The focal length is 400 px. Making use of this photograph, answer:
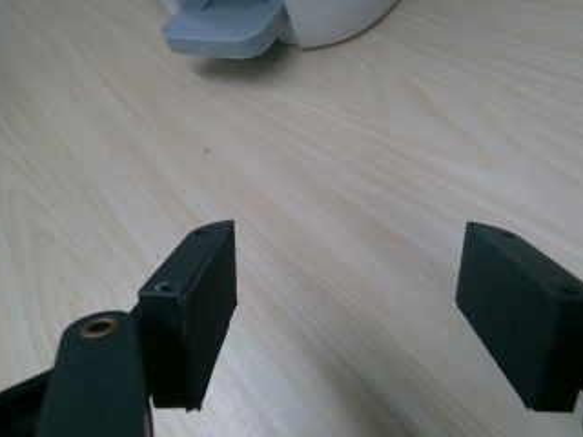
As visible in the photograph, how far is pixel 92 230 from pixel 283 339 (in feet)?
0.376

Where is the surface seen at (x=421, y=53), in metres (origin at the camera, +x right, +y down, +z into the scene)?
(0.069, -0.088, 0.207)

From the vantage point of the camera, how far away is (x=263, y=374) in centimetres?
13.8

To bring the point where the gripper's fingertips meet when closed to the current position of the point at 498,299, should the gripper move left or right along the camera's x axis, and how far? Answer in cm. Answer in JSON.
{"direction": "right", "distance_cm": 2.9}

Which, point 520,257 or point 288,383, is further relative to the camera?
point 288,383

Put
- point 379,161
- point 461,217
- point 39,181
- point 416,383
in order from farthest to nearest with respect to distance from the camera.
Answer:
point 39,181, point 379,161, point 461,217, point 416,383

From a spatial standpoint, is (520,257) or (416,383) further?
(416,383)

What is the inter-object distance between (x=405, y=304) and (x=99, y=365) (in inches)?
4.18

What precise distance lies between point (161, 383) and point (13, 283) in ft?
0.532

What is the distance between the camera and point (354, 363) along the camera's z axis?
0.435 ft

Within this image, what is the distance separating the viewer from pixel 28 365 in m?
0.164

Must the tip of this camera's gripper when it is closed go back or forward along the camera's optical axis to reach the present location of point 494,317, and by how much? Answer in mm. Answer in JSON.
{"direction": "back", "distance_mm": 30}

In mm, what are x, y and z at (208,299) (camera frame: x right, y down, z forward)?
(-16, 16, 77)

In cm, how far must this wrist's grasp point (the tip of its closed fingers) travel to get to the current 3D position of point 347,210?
5.6

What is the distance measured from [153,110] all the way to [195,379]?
0.201m

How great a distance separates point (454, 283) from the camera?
0.138 metres

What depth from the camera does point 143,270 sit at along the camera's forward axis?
0.577 feet

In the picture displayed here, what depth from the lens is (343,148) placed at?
0.607 ft

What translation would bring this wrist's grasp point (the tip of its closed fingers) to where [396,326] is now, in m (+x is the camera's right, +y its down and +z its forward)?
(0.022, 0.031, 0.024)

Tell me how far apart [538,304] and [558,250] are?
0.277ft

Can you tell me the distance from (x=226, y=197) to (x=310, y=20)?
0.352 feet

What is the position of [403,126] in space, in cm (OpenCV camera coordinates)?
(5.3, -4.3, 18.3)

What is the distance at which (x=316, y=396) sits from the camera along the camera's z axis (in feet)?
0.427

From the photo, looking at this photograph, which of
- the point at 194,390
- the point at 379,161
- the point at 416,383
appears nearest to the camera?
the point at 194,390

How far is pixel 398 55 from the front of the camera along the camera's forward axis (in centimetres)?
21.0

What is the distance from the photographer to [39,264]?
7.59 inches
